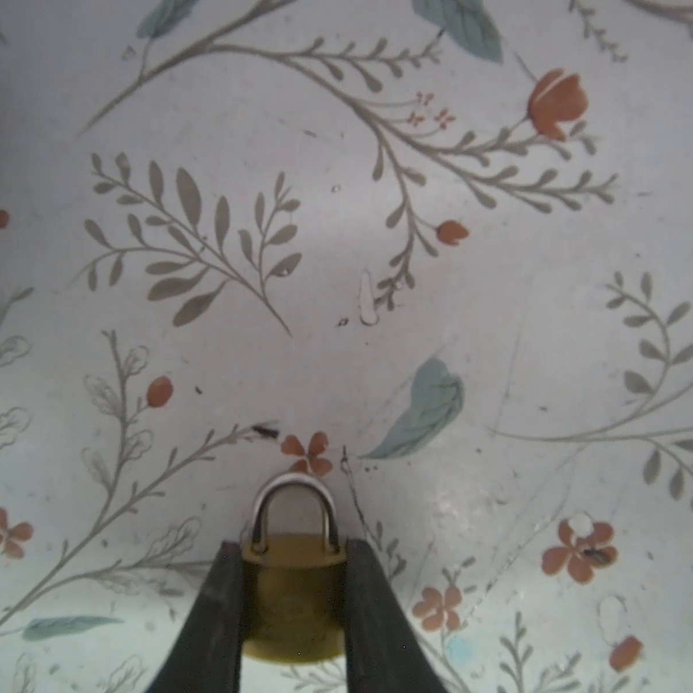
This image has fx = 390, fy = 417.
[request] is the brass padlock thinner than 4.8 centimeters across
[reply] Yes
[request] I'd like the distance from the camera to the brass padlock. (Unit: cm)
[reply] 7.9
